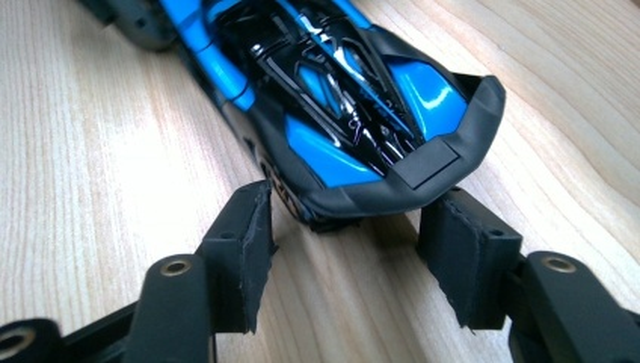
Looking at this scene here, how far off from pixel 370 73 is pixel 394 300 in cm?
6.8

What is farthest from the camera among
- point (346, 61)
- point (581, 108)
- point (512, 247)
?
point (581, 108)

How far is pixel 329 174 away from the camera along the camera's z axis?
0.078 m

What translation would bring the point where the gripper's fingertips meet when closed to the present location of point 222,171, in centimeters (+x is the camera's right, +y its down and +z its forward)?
(-4.4, -1.0, 0.8)

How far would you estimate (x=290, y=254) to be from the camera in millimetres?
108

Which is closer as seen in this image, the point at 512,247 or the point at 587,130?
the point at 512,247

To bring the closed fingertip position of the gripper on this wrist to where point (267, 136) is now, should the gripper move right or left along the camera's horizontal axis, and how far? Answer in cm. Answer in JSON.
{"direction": "left", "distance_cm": 2.2}

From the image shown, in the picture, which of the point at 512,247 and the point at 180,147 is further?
the point at 180,147

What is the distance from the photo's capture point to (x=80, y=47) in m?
0.147

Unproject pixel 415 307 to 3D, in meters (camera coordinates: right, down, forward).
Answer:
(0.030, 0.039, 0.101)

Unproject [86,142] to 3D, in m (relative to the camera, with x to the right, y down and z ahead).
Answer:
(-0.090, -0.015, 0.125)

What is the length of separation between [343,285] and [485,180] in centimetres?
6.5

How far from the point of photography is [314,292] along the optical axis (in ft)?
0.336

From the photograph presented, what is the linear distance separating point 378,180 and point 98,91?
0.128 m

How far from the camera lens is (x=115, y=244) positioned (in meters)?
0.108

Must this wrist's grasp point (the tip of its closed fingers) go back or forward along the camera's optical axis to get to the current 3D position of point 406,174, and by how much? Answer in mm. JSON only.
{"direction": "back", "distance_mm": 38}

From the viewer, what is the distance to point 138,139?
0.126 meters

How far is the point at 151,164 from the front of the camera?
12.2 cm

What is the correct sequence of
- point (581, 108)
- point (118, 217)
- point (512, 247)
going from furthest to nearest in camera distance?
point (581, 108) > point (118, 217) > point (512, 247)

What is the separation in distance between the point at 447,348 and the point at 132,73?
15.9cm

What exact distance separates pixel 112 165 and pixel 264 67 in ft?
0.243

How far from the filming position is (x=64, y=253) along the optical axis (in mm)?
107

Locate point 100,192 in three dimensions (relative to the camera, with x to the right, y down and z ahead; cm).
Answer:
(-7.8, 0.4, 11.6)

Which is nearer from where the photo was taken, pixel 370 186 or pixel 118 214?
pixel 370 186

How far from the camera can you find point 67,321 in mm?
98

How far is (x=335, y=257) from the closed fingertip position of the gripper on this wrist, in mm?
19

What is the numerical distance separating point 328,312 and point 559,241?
0.082 m
